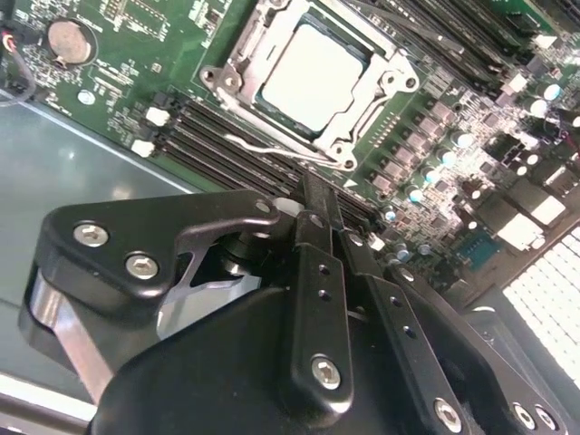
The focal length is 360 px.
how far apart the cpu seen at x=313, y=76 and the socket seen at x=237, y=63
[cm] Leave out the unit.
4
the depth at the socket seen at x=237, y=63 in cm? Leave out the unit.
19
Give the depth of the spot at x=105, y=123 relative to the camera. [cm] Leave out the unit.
21
